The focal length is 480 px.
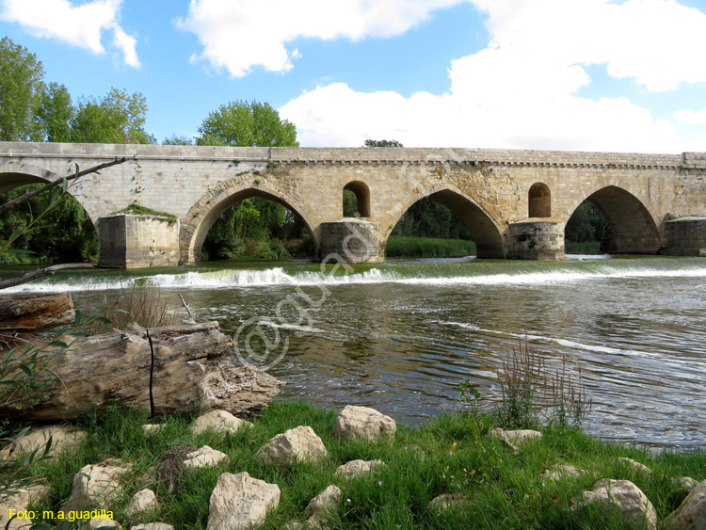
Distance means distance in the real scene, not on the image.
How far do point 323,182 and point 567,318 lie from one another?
51.3ft

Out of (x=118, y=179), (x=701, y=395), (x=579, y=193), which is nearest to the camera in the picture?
(x=701, y=395)

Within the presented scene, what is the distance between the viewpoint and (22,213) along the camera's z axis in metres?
27.6

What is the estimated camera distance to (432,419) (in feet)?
12.9

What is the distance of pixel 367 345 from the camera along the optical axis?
6965 millimetres

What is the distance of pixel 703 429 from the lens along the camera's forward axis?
374cm

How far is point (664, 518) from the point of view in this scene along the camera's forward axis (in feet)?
6.91

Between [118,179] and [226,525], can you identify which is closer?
[226,525]

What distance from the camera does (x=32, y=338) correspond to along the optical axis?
8.66ft

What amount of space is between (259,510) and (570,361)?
187 inches

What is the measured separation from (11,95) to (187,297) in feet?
86.3

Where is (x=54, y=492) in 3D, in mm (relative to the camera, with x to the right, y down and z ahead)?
(-1539, 1173, 2484)

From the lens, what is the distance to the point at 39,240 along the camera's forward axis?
82.9 ft

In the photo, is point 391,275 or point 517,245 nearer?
point 391,275

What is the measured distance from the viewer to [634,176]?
2645 centimetres

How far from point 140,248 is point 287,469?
18.1 m

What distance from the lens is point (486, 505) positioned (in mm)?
2215

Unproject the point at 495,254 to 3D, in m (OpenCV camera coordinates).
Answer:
(7.59, -0.55, 25.69)

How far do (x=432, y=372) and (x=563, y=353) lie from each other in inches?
77.5

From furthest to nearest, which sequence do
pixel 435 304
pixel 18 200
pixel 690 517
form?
pixel 435 304, pixel 690 517, pixel 18 200

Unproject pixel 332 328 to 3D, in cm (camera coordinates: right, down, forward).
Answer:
(-35, 109, 838)

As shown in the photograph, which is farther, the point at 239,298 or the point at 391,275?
the point at 391,275

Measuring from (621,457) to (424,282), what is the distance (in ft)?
43.6
